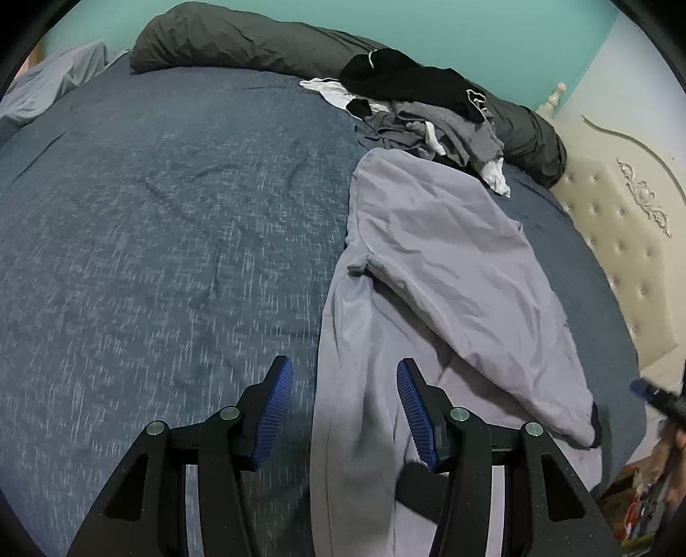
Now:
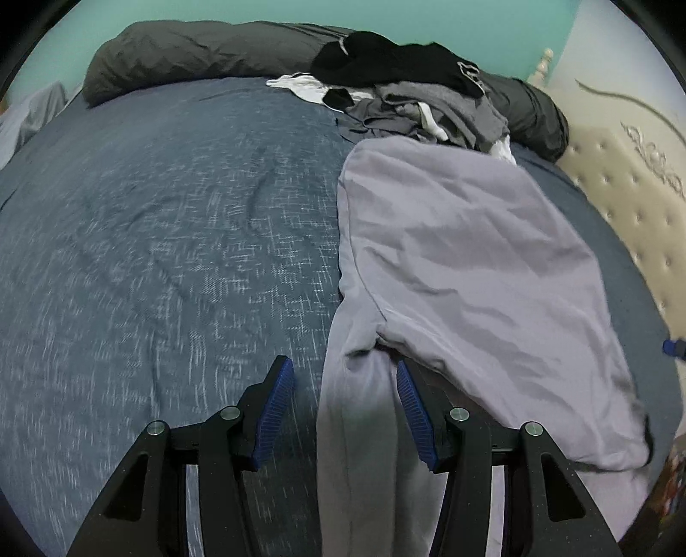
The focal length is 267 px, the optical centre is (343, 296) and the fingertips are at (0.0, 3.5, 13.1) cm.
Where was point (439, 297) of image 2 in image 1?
[409, 254]
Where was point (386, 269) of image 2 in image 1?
[377, 233]
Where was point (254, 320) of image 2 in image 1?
[288, 251]
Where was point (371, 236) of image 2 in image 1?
[370, 212]
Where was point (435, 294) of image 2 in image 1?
[407, 252]
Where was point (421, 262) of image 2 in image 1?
[400, 231]
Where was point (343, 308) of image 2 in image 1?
[346, 252]
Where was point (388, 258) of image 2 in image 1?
[380, 226]
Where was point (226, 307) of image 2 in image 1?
[270, 241]
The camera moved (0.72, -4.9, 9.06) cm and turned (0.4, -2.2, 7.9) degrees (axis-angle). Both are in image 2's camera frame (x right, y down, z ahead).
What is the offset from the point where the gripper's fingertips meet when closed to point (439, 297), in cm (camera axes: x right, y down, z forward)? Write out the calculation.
Match in image 1: (409, 254)
Lens distortion: small
With the camera's turn undone = (409, 254) rotated by (-0.4, 2.2, -7.9) degrees = (414, 246)
Shift in y = 246 − 297 = -51 px
Pixels from centre = 246 − 296 = -50 px
Depth = (focal length × move down − pixels from centre × move ahead) / shift = (267 × (-4.9) − (-50) × 9.06) / (-51) = (-1308.3 − (-453)) / (-51) = -855.3 / (-51) = 16.8 cm
Right of the camera ≈ 6.3 cm
Down from the camera ≈ 0.1 cm
From the fingertips = (right, down, depth) − fingertips = (6.3, 0.1, 16.8) − (0.0, 3.5, 13.1) = (6.3, -3.4, 3.7) cm
Between the fingers? no
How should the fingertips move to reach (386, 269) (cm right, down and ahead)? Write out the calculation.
Match in image 1: (377, 233)
Lens distortion: too large to triangulate
Estimated depth ≈ 17.6 cm
Right of the camera = (x − centre x) × depth / focal length = (386 − 343) × 17.6 / 267 = 2.8 cm
Down from the camera = (y − centre y) × depth / focal length = (269 − 296) × 17.6 / 267 = -1.8 cm
From the fingertips = (right, down, depth) − fingertips = (2.8, -1.8, 17.6) − (0.0, 3.5, 13.1) = (2.8, -5.3, 4.5) cm
Between the fingers? no
